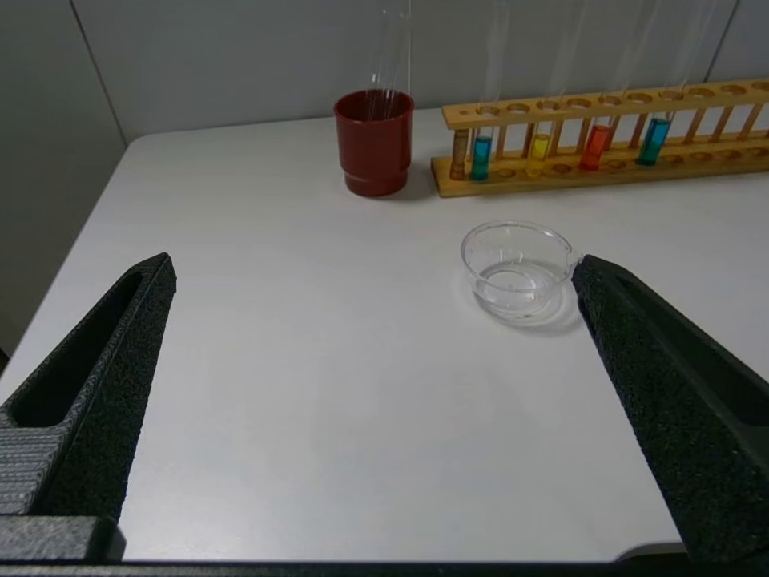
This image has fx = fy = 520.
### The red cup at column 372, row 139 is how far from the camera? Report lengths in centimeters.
The red cup at column 372, row 139 sits about 50.5 cm away.

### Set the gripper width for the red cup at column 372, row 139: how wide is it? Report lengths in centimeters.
I'd put it at 7.2 cm.

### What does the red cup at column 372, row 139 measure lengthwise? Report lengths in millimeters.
Best guess, 113 mm.

